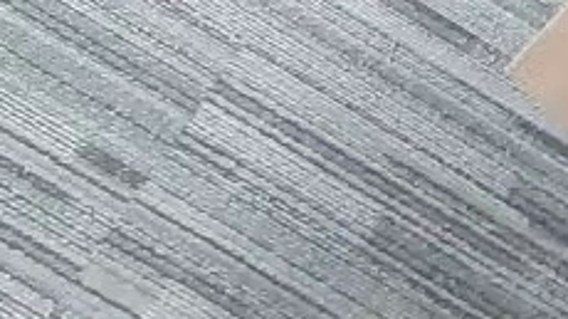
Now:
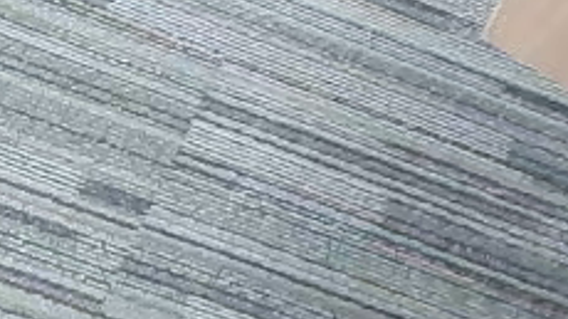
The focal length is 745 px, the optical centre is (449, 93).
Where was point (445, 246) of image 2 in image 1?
[429, 273]
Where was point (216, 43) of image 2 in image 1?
[238, 27]
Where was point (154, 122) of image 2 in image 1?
[163, 97]
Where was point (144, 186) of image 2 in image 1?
[142, 160]
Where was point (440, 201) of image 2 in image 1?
[433, 227]
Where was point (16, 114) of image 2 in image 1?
[29, 66]
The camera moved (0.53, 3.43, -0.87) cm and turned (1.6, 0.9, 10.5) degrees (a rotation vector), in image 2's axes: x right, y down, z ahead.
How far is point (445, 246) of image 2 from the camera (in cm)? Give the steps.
In image 1: (429, 273)
Lens distortion: small
Corrected for the turn = (429, 273) rotated by (-1.6, -0.9, -10.5) degrees = (452, 297)
Disparity in y = 297 - 246 = 51 px
Pixels from centre = 297 - 93 = 204 px
Depth = (focal length * move down - pixels from centre * move ahead) / disparity = (745 * 3.43 - 204 * (-0.87)) / 51 = (2555.35 - (-177.48)) / 51 = 2732.83 / 51 = 53.6 cm
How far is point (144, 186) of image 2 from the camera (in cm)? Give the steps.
In image 1: (142, 160)
Lens distortion: small
Corrected for the turn = (142, 160) rotated by (-1.6, -0.9, -10.5) degrees = (147, 238)
Disparity in y = 238 - 186 = 52 px
Pixels from centre = 238 - 93 = 145 px
Depth = (focal length * move down - pixels from centre * move ahead) / disparity = (745 * 3.43 - 145 * (-0.87)) / 52 = (2555.35 - (-126.15)) / 52 = 2681.5 / 52 = 51.6 cm
